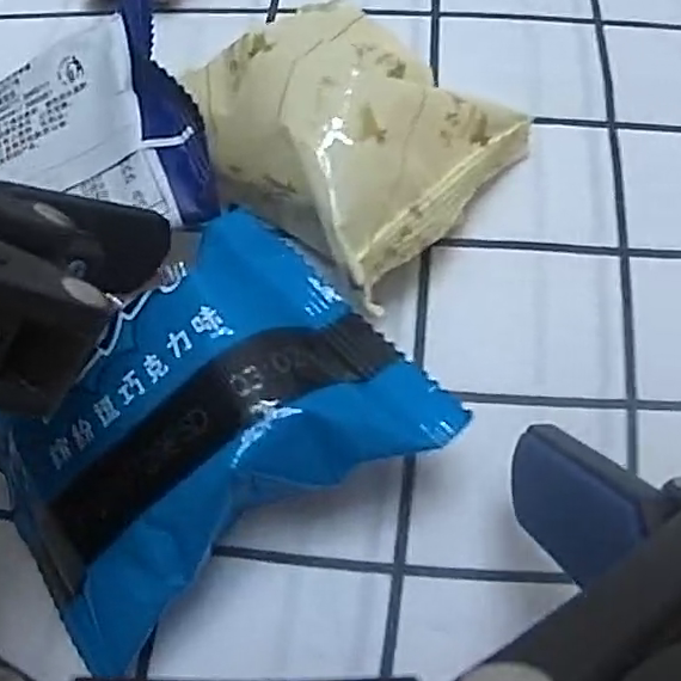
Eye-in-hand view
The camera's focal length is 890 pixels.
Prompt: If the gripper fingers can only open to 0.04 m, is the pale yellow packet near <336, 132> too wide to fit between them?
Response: yes

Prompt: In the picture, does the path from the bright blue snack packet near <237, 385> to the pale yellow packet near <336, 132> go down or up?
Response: up

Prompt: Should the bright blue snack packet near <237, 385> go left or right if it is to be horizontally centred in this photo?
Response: right

